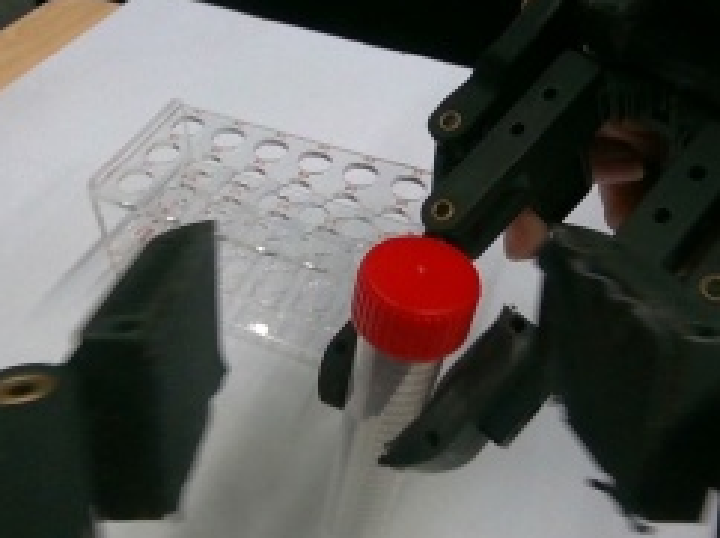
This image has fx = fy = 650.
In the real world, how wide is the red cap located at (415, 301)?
1.9 cm
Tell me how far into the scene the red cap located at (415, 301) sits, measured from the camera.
10.3 cm
